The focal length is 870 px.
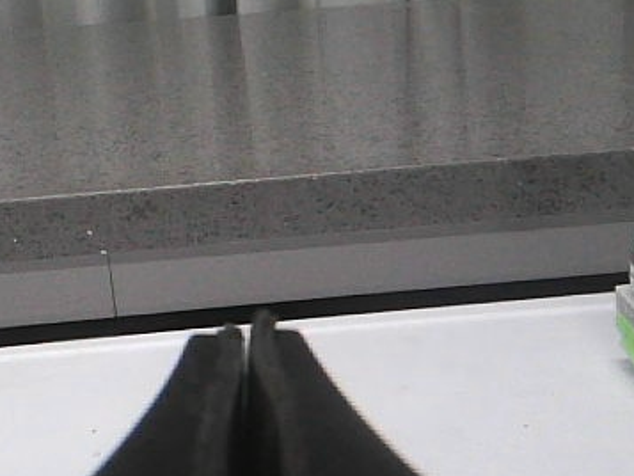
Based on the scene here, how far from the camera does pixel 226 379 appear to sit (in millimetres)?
107

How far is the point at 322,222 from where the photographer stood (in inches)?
20.61

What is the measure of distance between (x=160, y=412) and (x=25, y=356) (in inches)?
18.02

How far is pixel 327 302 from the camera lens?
565 millimetres

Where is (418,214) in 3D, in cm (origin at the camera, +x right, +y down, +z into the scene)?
(6.0, -1.5, 52.8)

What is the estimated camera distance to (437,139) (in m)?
0.56

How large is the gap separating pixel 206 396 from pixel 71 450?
1.205ft

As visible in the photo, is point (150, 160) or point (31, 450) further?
point (150, 160)

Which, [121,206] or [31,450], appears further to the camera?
[121,206]

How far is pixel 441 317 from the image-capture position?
1.800 ft

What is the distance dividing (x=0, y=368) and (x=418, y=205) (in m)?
0.27

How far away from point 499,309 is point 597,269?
0.232 ft

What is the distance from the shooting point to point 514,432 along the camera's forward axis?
0.44 meters

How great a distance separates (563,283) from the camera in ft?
1.87

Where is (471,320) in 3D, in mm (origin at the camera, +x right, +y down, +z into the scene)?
(93, 50, 543)

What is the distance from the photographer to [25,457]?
43.6cm

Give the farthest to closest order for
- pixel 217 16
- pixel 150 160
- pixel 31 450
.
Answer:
1. pixel 217 16
2. pixel 150 160
3. pixel 31 450

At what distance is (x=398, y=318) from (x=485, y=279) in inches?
2.40

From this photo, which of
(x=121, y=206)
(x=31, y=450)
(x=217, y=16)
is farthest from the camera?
(x=217, y=16)

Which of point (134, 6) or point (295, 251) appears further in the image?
point (134, 6)

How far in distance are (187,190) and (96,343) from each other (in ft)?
0.37

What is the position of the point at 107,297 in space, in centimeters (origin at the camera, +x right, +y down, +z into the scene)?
(-13.1, 3.7, 53.9)

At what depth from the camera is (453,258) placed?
54.3cm
